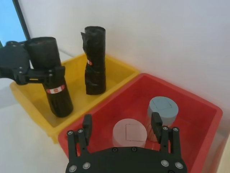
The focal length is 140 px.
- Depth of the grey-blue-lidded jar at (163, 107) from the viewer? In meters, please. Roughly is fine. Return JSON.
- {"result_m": 0.24}
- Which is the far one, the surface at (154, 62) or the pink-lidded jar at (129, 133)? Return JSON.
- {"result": "surface at (154, 62)"}
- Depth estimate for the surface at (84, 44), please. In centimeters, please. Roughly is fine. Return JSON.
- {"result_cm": 29}
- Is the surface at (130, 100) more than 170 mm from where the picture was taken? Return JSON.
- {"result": true}
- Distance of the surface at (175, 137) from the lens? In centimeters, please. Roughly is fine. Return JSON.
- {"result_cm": 14}
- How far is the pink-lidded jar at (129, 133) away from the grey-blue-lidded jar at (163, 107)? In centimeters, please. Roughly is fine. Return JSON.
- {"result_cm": 8}
